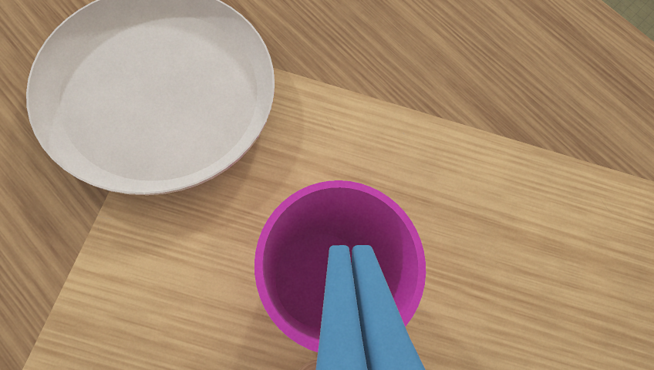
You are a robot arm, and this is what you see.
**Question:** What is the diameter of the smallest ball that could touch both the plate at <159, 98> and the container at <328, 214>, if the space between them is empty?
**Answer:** 5.6 centimeters

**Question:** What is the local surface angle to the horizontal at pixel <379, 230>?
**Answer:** 89°

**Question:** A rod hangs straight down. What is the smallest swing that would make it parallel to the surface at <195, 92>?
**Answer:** 90°

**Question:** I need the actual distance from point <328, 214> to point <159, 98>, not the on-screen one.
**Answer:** 14.5 centimeters

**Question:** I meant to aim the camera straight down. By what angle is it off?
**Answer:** 19°

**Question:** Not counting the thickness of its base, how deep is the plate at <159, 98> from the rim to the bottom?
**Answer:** 1.3 centimeters

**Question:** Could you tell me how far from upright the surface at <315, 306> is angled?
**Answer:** 90°

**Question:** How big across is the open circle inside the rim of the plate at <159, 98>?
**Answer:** 14.9 centimeters

